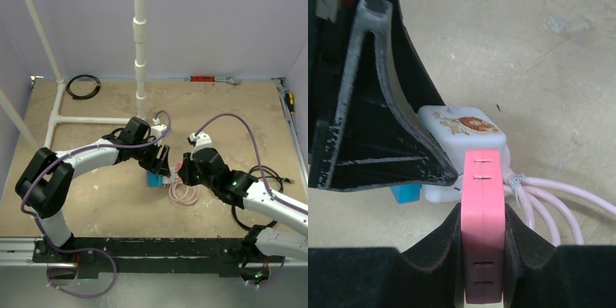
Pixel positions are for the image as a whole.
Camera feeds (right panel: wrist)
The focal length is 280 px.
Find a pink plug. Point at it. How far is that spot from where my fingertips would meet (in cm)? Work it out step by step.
Where the fingertips would meet: pixel (484, 207), depth ≈ 14.8 cm
Pink plug: pixel (483, 211), depth ≈ 10.2 cm
Ahead = object depth - fingertip depth = 10.2 - 14.8 = -4.6 cm
Right of the fingertips ≈ 0.0 cm
Down from the fingertips ≈ -0.6 cm
Distance = sqrt(ahead^2 + right^2 + down^2) = sqrt((-4.6)^2 + 0.0^2 + (-0.6)^2) = 4.6 cm
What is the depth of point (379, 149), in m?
0.15
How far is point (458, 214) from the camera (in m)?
0.11
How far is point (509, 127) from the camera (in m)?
0.27
